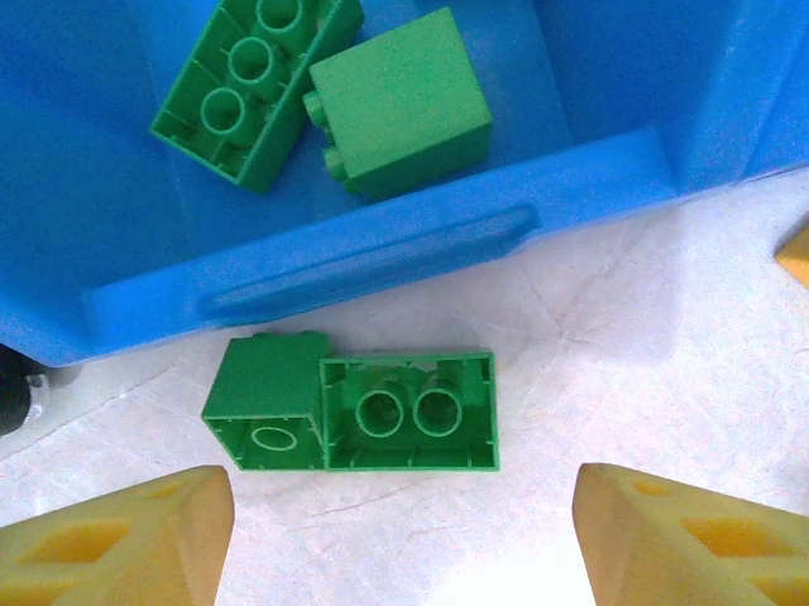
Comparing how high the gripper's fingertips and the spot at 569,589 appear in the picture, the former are higher.
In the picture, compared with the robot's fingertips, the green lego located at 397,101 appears higher.
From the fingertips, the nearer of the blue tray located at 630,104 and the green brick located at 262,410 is the green brick.
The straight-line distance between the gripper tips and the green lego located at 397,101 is 4 in.
